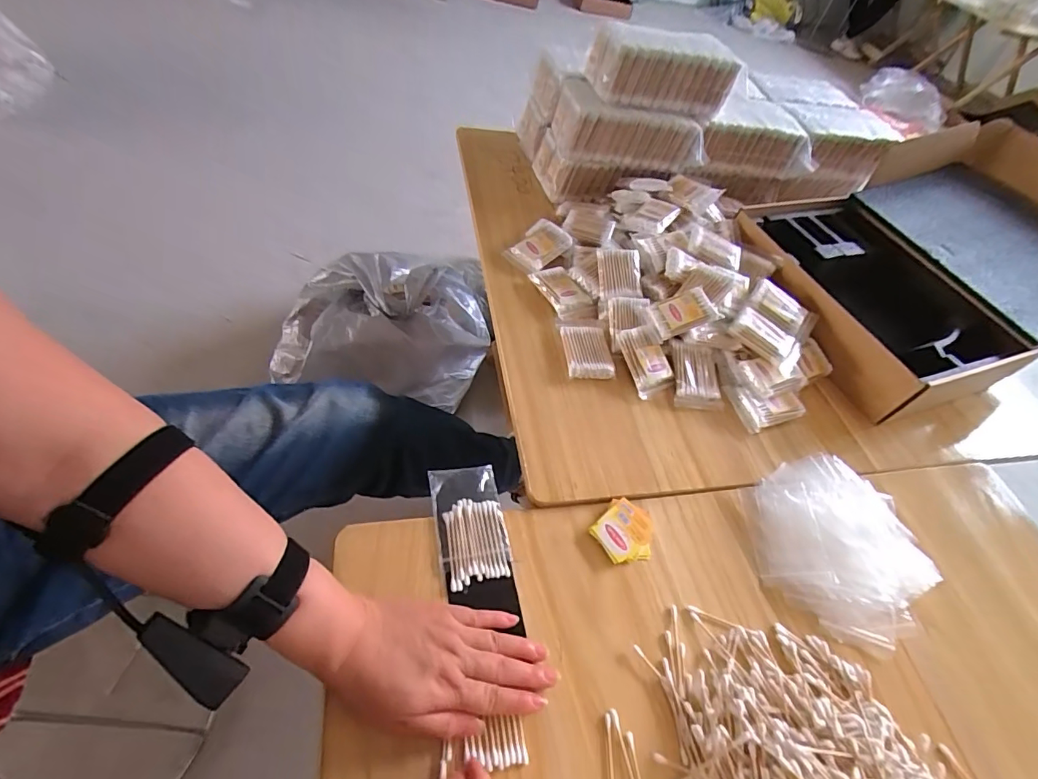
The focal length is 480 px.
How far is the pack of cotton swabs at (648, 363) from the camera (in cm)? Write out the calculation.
Endpoints: (623, 329), (650, 397)
Real size ≈ 8.8 cm
Size in the image = sqrt((650 - 623)^2 + (397 - 329)^2) = 73 px
Distance from the camera = focal length * real size / size in the image = 480 * 8.8 / 73 = 57.9 cm
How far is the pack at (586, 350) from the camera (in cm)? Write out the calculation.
Endpoints: (586, 320), (586, 379)
Real size ≈ 7.3 cm
Size in the image = 379 - 320 = 59 px
Distance from the camera = focal length * real size / size in the image = 480 * 7.3 / 59 = 59.4 cm
